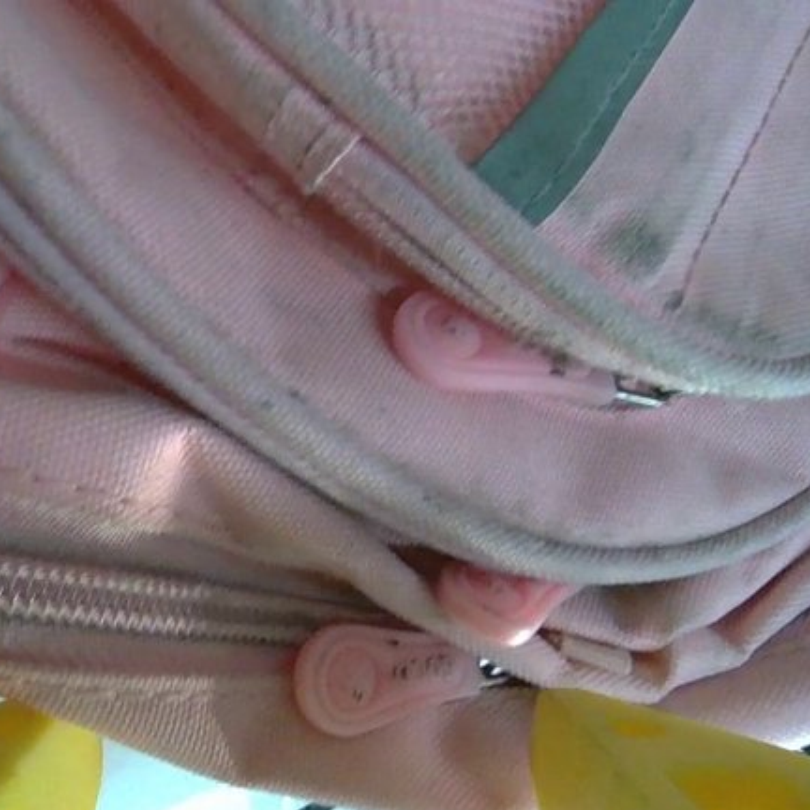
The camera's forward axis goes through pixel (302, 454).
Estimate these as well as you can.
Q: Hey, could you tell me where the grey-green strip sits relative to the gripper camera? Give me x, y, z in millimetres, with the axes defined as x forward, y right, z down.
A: 85, 29, -36
